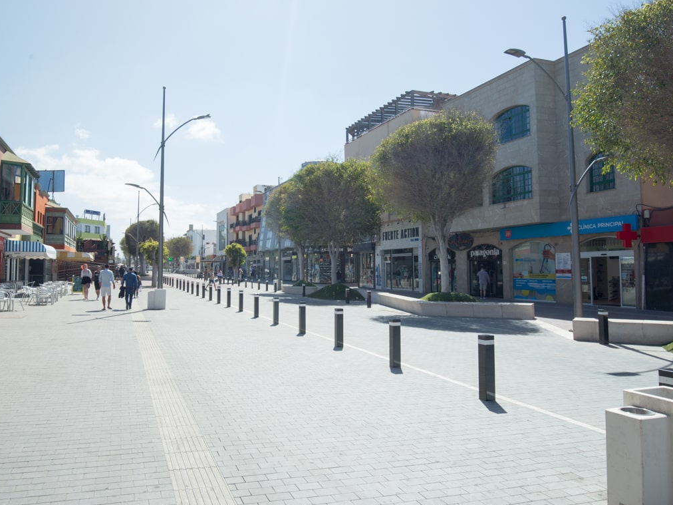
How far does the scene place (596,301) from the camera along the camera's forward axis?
25.5 metres

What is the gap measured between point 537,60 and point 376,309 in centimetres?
1419

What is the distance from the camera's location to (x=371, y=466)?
4.59m

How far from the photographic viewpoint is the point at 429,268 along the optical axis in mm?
34924

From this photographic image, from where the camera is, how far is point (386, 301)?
79.9ft

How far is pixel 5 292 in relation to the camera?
19.6 metres

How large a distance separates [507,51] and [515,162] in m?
11.6

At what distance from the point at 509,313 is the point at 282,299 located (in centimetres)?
1491

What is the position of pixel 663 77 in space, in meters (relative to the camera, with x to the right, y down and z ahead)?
(6.36, -3.42, 11.34)

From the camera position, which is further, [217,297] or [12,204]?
[217,297]

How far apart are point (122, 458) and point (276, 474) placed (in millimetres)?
1412

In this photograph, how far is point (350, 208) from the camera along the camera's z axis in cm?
3494

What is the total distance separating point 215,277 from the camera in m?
74.2

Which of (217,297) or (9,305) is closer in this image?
(9,305)

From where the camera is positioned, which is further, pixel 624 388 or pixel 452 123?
pixel 452 123

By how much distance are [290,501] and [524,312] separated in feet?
53.3

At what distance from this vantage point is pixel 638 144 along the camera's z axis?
491 inches

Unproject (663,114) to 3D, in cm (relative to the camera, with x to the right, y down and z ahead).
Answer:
(629, -268, 1120)

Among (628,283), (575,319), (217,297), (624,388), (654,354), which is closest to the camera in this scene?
(624,388)

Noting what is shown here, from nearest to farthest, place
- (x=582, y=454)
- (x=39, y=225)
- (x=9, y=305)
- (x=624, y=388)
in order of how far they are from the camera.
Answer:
(x=582, y=454)
(x=624, y=388)
(x=9, y=305)
(x=39, y=225)

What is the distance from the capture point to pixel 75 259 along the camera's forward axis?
5240 cm

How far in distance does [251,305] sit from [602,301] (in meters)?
15.8

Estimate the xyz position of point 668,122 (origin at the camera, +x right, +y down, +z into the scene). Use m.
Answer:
(6.32, -2.49, 11.08)
